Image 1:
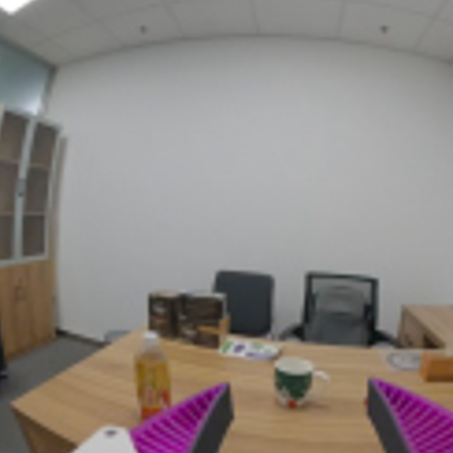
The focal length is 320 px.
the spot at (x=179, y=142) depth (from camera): 2.29 m.
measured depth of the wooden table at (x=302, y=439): 0.50 m.
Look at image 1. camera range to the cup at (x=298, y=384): 0.63 m.
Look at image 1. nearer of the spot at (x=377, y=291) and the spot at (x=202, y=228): The spot at (x=377, y=291).
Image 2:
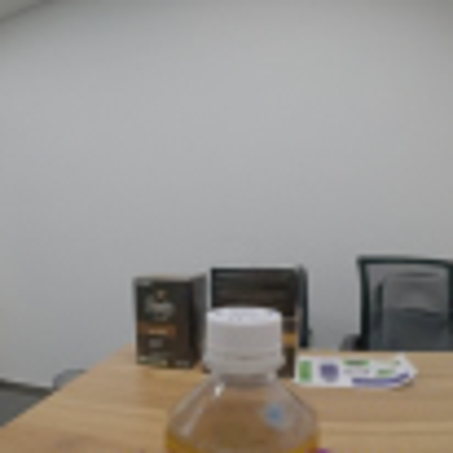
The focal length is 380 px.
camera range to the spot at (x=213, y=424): 0.11 m.
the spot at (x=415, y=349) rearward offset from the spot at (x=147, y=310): 0.50 m.
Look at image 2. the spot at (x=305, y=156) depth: 1.75 m.
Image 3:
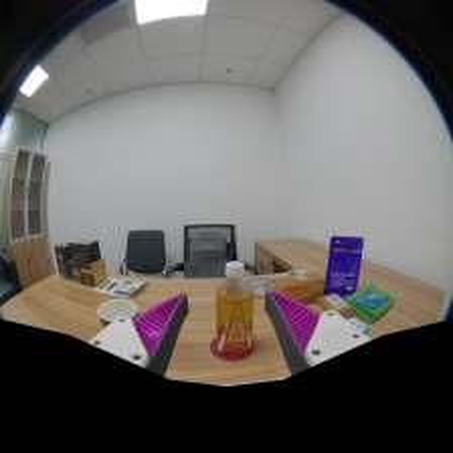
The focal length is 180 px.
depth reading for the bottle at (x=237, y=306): 0.24 m.
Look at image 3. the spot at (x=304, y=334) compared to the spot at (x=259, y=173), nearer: The spot at (x=304, y=334).
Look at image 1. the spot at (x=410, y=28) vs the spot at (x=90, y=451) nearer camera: The spot at (x=90, y=451).
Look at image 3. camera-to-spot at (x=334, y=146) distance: 0.99 m.
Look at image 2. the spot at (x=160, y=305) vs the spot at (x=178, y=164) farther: The spot at (x=178, y=164).
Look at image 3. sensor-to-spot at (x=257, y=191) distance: 1.80 m.
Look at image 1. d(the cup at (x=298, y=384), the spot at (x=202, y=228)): 1.67 m.
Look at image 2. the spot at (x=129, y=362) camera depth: 0.64 m.
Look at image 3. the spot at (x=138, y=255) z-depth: 1.41 m.
